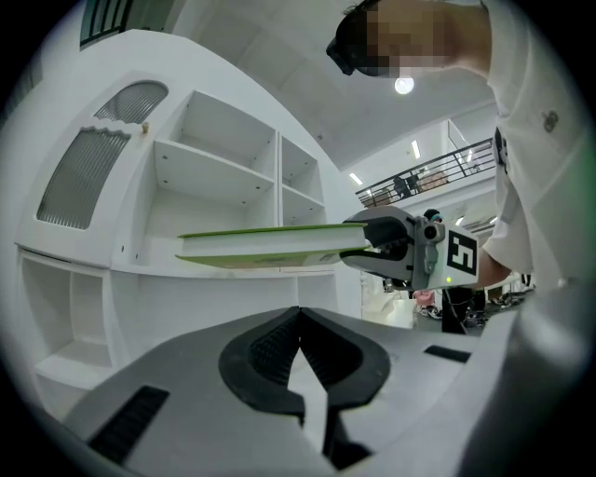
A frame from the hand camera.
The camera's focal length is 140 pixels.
Along the camera's viewing axis, point column 272, row 259 is 18.8 centimeters out.
The book located at column 264, row 245 has a depth from the camera of 15.8 centimeters.
Judging by eye, point column 363, row 212 is 18.3 centimeters from the camera.
The scene depth at point column 365, row 162 is 416.3 centimeters.
Straight-line distance, point column 365, row 162 to the book located at column 264, row 245: 526.3 centimeters.
Straight-line distance, point column 193, row 203 to point column 272, row 259: 49.2 centimeters.
The estimated distance from point column 389, row 219 to point column 360, row 137 is 496.8 centimeters.
